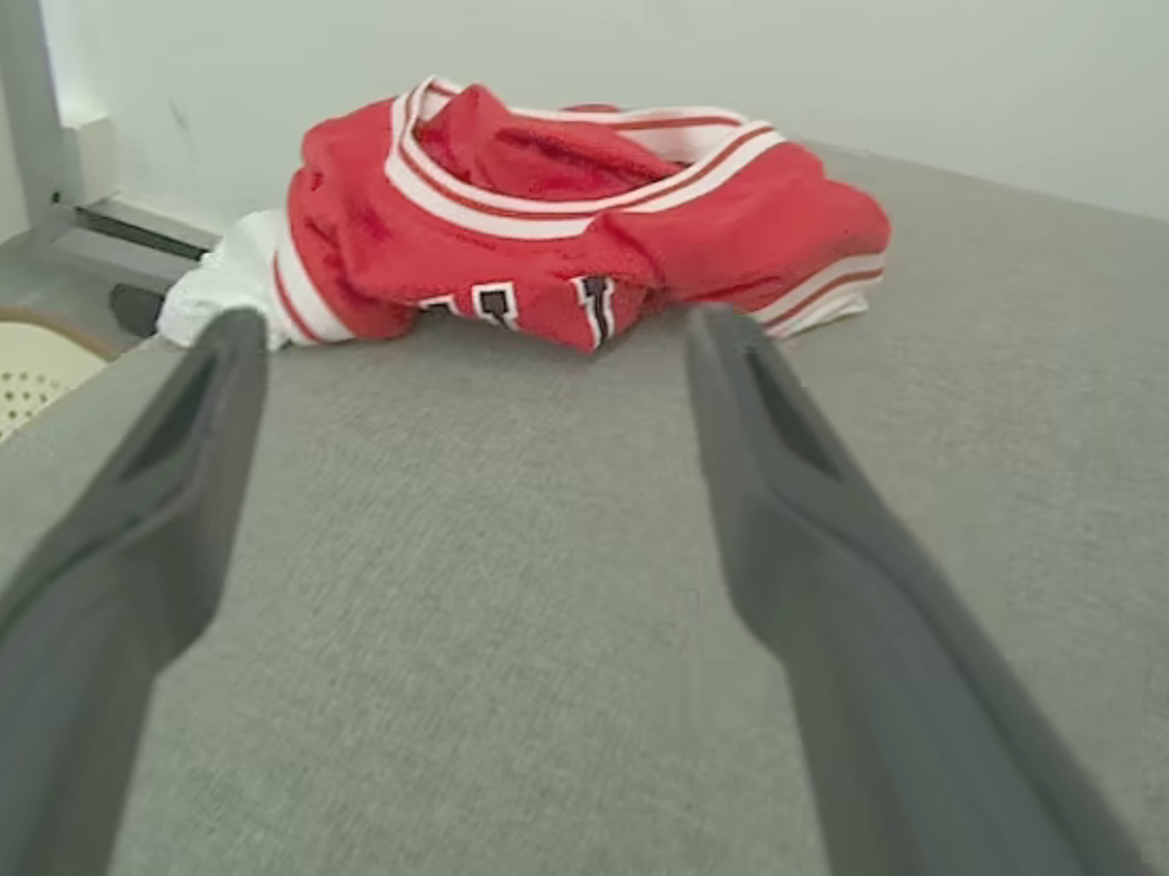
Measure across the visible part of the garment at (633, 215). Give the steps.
Actual size: about 20.7 cm
Edges: (283, 210), (884, 219)
Apparent size = sqrt((884 - 283)^2 + (219 - 210)^2) = 601 px
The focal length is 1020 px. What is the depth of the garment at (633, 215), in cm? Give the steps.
Depth = focal length * actual size / apparent size = 1020 * 20.7 / 601 = 35.1 cm
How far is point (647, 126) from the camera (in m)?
0.398
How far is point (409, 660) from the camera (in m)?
0.254
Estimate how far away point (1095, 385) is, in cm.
33.3
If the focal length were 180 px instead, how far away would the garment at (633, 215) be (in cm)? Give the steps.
Depth = focal length * actual size / apparent size = 180 * 20.7 / 601 = 6.2 cm
